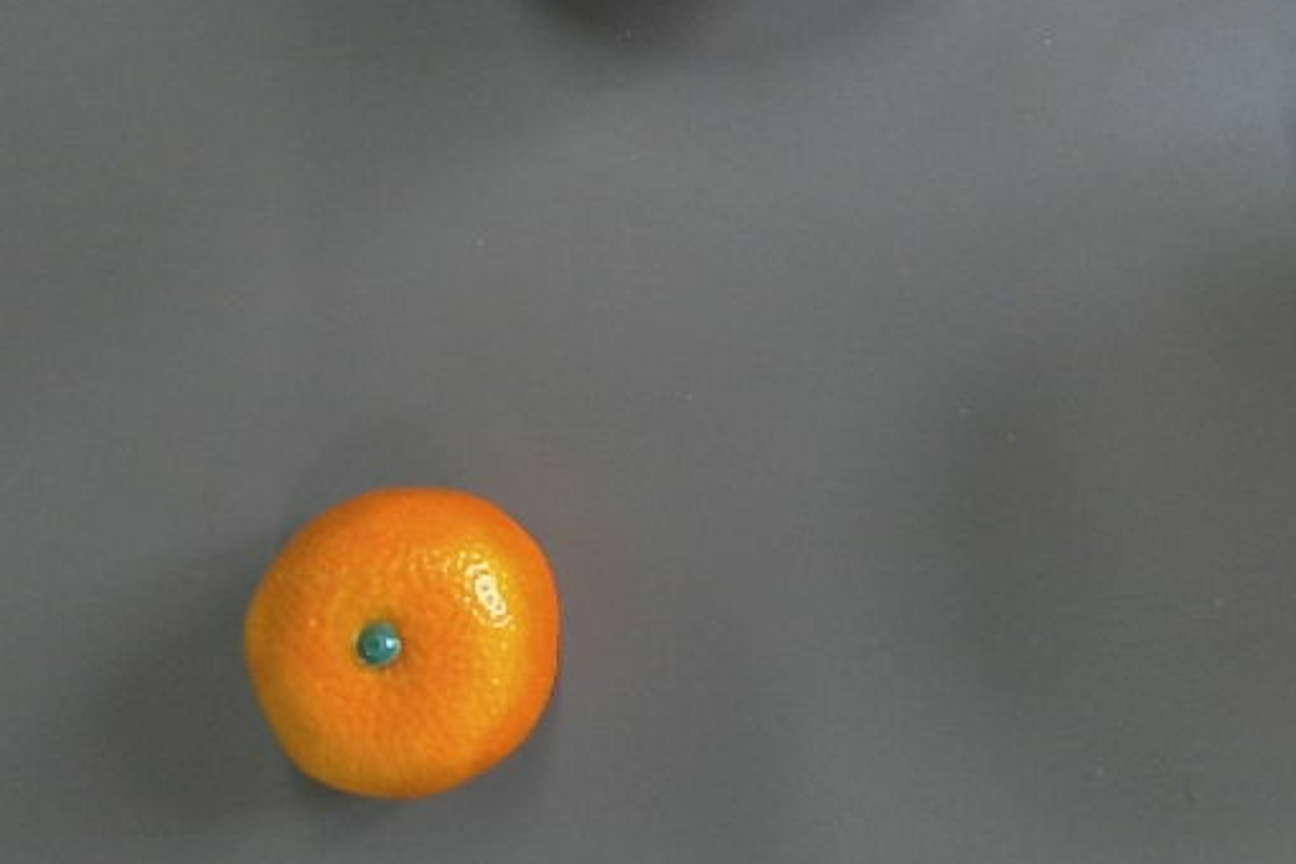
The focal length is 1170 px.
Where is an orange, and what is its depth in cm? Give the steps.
Position in the image: (405, 641)
Endpoints: (245, 642), (560, 642)
Size in the image = 560 − 245 = 315 px
True size ≈ 7.1 cm
Distance = focal length × true size ÷ size in the image = 1170 × 7.1 ÷ 315 = 26.4 cm
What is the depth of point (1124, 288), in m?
0.320
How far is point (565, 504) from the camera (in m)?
0.315
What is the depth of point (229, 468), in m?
0.320
